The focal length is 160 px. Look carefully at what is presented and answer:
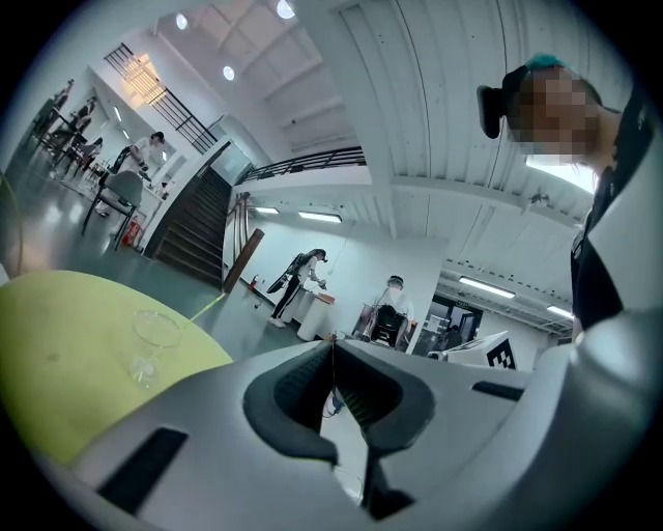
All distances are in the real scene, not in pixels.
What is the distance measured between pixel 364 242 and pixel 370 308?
1378 millimetres

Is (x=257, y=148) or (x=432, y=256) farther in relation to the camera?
(x=257, y=148)

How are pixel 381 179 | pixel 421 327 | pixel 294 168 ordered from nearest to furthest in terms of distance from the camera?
pixel 381 179 → pixel 421 327 → pixel 294 168

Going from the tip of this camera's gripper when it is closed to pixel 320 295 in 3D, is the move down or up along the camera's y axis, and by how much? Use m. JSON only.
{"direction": "down", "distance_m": 0.453}

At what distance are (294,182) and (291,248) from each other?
1.66 meters

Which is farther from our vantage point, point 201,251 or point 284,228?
point 284,228

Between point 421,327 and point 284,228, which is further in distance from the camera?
point 284,228

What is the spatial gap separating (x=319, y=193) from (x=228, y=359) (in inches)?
110.55

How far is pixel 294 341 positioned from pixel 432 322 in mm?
4051

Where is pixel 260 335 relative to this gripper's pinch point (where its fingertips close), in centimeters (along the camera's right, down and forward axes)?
(-83.5, 77.7, 154.7)

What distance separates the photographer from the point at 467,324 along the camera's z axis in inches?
137.32

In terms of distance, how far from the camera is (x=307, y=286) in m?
3.22

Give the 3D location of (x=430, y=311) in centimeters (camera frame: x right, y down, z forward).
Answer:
(299.9, 140.1, 412.3)

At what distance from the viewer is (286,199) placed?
12.619 ft

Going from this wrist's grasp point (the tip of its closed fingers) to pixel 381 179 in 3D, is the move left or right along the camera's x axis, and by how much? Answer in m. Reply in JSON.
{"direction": "right", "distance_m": 0.630}

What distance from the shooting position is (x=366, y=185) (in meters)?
1.98

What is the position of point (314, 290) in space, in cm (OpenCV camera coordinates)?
(-33.3, 52.7, 314.3)

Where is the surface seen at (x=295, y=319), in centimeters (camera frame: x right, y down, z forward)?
(-69.6, 109.4, 296.9)

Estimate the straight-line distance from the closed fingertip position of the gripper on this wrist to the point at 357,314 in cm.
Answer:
264.8

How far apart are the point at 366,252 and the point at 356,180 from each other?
4.560 feet

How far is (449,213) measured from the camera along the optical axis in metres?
1.86

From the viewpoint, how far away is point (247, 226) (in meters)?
3.06

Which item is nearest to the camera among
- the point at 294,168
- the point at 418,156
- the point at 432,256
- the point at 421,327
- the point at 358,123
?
the point at 358,123

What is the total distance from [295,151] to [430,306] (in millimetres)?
8001

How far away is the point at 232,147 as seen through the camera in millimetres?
5215

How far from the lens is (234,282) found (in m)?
2.49

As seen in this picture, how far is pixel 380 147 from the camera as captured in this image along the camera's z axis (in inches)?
56.71
